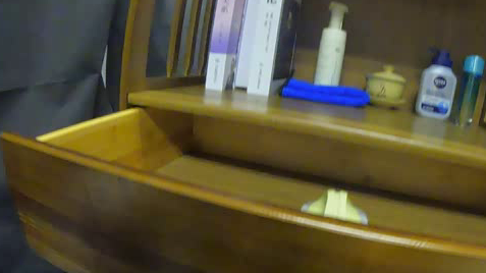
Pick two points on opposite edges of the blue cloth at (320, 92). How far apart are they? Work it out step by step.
Real size ~ 13.4 cm
Endpoints: (282, 87), (369, 99)
Size in pixels = sqrt((369 - 282)**2 + (99 - 87)**2) = 88 px
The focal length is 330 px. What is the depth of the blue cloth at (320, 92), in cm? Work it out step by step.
Distance = focal length * real size / size in pixels = 330 * 13.4 / 88 = 50.2 cm
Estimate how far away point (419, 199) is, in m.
0.454
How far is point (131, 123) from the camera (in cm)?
36.2
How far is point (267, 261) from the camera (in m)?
0.160
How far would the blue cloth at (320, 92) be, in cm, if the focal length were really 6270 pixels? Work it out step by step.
Distance = focal length * real size / size in pixels = 6270 * 13.4 / 88 = 954.8 cm
